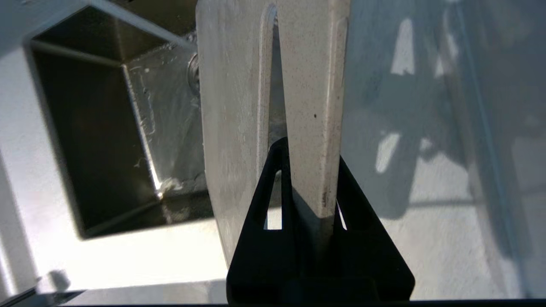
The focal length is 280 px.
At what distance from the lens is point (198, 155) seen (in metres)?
0.685

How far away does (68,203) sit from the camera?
543 mm

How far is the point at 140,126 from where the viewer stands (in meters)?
0.731

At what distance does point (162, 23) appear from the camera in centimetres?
59.1

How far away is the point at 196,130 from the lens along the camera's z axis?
67.8 cm

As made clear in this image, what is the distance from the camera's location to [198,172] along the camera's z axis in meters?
0.690
